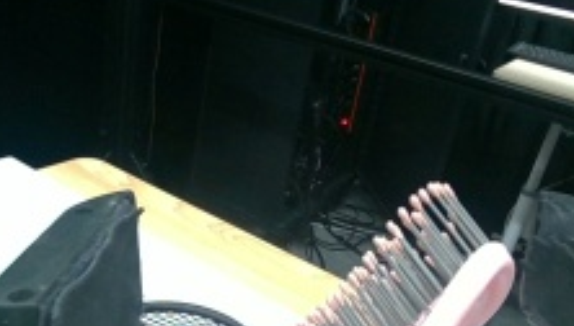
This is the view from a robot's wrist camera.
The camera is separated from the surface at <513, 249> by 1.56 meters.
The surface at <265, 192> is at a depth of 1.67 meters.
Comparing the surface at <342, 200> and the surface at <500, 21>, the more distant object is the surface at <342, 200>.
From the lens, the surface at <536, 143> is about 1.66 meters away.
The surface at <347, 146> sits 2.04 meters from the camera.
